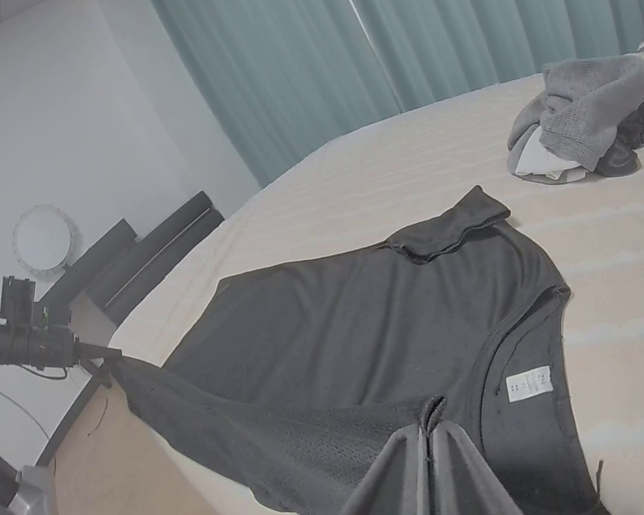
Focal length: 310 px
The estimated depth of the point at <299, 292> from the camera is 449 mm.
Of the point at <530, 483> and the point at <609, 13>, the lower depth value goes to the point at <530, 483>.
Checking the point at <152, 238> against the point at <468, 150>, the farther from the camera turns out to be the point at <152, 238>.
Measured from the camera, the point at <438, 18> is 1226 mm away.
